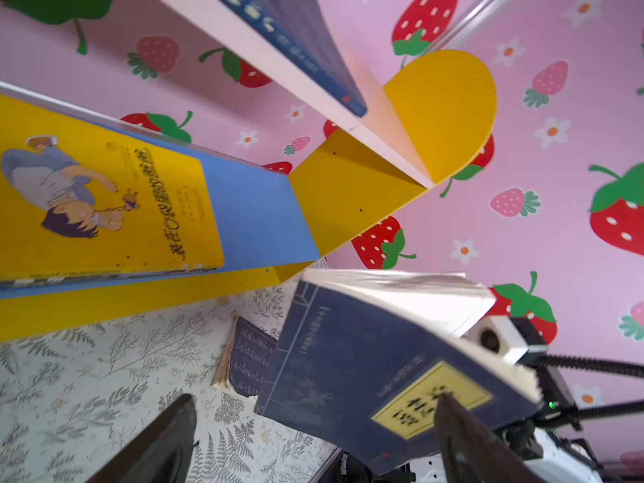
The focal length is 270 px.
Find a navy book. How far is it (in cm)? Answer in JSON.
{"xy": [364, 366], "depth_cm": 17.1}
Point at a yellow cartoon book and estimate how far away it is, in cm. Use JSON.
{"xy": [69, 202], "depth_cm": 23.6}
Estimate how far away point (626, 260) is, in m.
0.536
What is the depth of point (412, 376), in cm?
16.1
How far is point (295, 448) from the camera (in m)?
0.511
